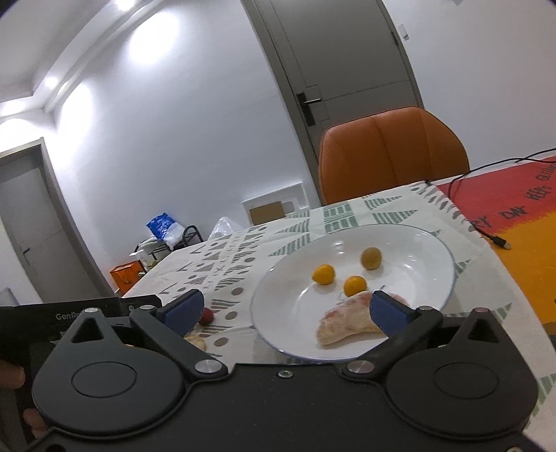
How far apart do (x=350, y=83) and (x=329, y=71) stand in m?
0.158

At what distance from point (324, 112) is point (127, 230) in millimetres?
2035

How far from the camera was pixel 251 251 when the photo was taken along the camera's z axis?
1.550 ft

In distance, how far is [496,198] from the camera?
1.068ft

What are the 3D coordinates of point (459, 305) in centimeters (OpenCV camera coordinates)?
(15.9, 7.0, 19.1)

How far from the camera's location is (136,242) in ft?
7.235

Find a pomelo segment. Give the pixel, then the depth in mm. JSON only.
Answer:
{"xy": [347, 323], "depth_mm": 212}

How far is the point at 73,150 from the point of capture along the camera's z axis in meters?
1.914

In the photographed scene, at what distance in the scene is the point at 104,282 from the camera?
89.70 inches

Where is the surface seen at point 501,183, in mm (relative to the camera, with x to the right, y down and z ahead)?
(404, -86, 355)

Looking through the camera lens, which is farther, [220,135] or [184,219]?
[184,219]

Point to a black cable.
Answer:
(498, 240)

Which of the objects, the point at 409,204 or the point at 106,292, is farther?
the point at 106,292

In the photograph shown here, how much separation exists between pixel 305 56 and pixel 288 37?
0.598 feet

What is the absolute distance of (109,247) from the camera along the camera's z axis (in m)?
2.294

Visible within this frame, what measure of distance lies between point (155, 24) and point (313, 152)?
1.683 meters

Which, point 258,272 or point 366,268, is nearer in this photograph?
point 366,268

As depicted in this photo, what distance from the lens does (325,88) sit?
4.837 feet

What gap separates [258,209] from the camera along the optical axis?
1828 millimetres
